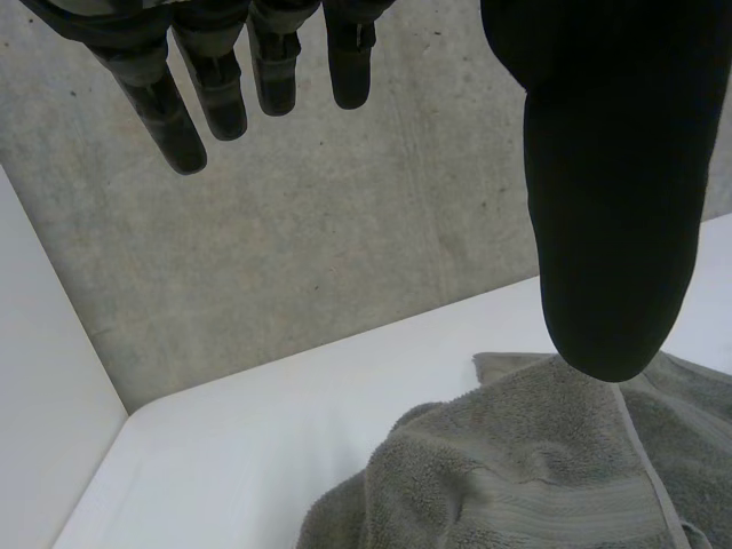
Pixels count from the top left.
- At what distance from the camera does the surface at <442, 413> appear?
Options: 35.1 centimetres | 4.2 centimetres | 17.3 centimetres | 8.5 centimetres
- 35.1 centimetres
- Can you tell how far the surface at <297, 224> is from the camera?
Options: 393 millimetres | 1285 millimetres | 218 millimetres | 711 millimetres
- 711 millimetres
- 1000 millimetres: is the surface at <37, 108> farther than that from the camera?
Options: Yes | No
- No
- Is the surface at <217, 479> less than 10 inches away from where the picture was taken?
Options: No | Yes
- No
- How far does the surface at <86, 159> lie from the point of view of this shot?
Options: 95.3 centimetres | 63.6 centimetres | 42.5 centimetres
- 63.6 centimetres
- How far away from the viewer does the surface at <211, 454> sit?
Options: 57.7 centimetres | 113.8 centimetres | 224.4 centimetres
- 57.7 centimetres
